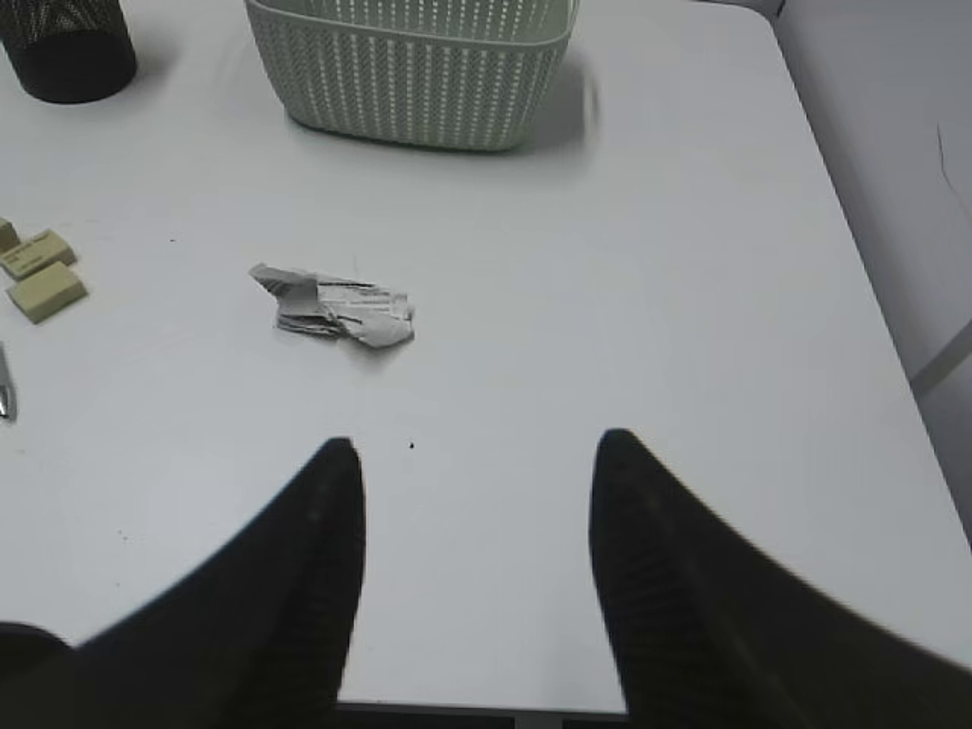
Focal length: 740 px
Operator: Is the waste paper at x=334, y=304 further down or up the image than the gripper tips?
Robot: up
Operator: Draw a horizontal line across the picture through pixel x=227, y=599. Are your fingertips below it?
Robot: no
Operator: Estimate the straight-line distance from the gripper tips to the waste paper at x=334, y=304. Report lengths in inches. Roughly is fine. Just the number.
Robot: 12
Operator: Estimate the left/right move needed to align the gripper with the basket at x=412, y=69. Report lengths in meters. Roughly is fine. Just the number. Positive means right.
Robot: -0.03
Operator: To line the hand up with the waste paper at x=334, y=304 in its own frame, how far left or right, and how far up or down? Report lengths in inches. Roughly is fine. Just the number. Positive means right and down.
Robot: (-3, 3)
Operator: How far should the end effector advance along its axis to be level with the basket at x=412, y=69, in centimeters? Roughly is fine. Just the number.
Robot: 37
